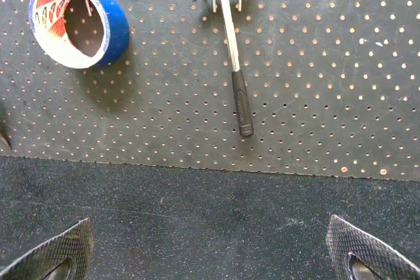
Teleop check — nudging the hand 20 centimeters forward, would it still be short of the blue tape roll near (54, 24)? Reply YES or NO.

YES

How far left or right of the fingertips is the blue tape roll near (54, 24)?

186 millimeters to the left, more or less.

